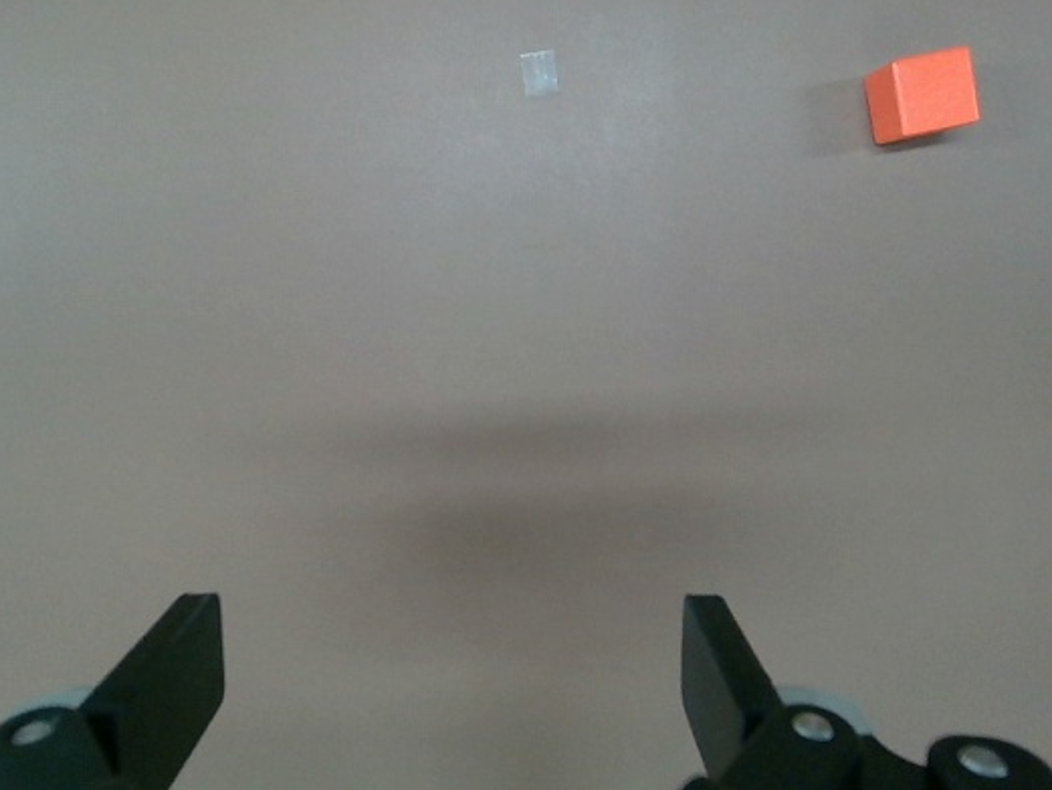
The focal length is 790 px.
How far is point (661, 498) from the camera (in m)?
0.579
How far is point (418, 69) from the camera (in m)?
0.561
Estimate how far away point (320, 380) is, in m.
0.589
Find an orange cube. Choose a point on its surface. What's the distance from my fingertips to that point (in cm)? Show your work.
Where the fingertips would meet: pixel (456, 610), depth ≈ 16.4 cm
Orange cube: pixel (917, 93), depth ≈ 50.2 cm
Ahead = object depth − fingertip depth = 50.2 − 16.4 = 33.8 cm
Right of the fingertips ≈ 27.7 cm
Down from the fingertips ≈ -20.5 cm
Total distance = √(ahead² + right² + down²) = √(33.8² + 27.7² + (-20.5)²) = 48.3 cm
